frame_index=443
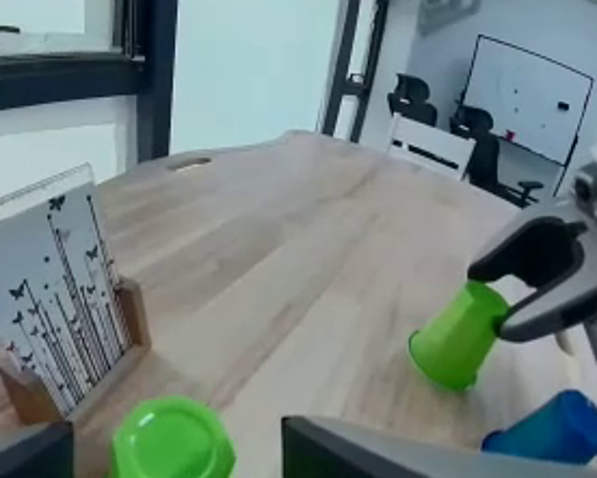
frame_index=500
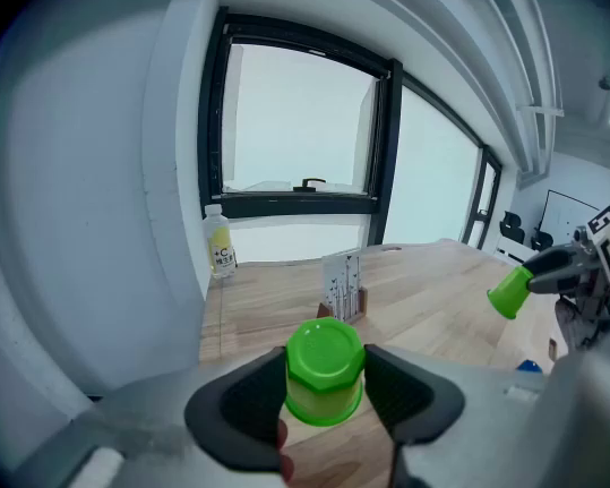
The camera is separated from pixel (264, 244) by 84.4 centimetres.
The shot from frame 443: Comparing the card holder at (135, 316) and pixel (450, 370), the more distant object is pixel (450, 370).
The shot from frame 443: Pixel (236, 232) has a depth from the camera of 41.4 centimetres.
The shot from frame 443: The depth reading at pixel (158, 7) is 66.3 centimetres.
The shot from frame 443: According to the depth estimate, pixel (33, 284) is 12.3 centimetres from the camera.
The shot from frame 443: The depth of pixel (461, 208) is 78.2 centimetres.
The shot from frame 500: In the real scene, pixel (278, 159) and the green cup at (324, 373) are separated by 85.1 centimetres, point to point.
